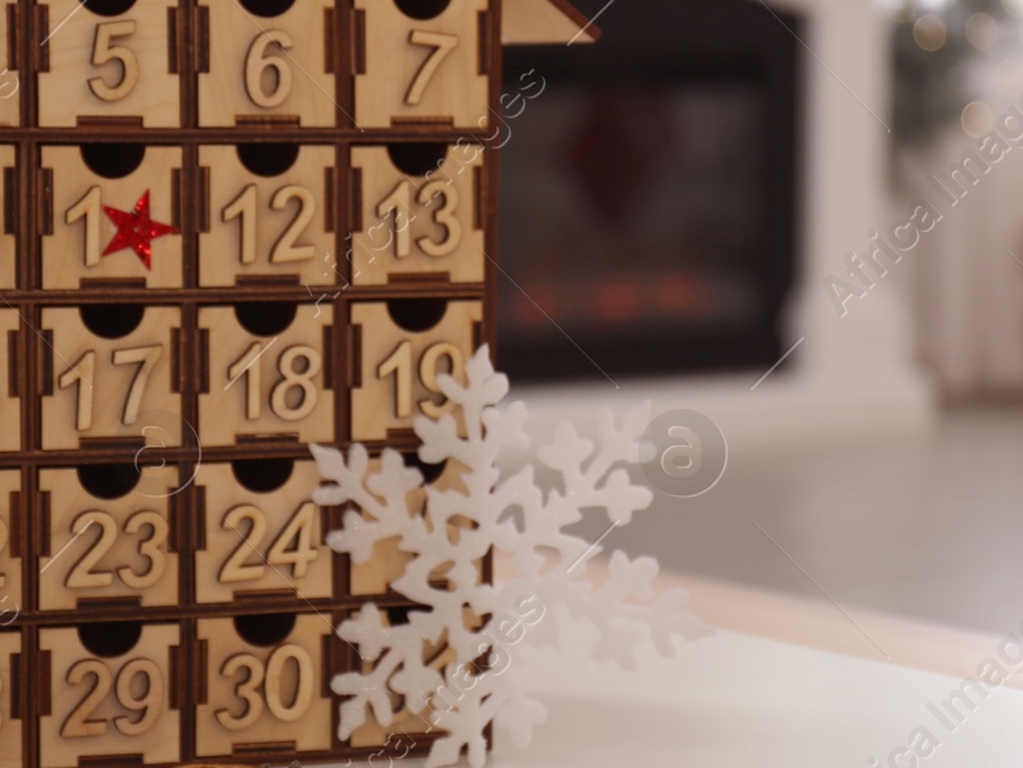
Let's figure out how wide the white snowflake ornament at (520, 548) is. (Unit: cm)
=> 12.1 centimeters
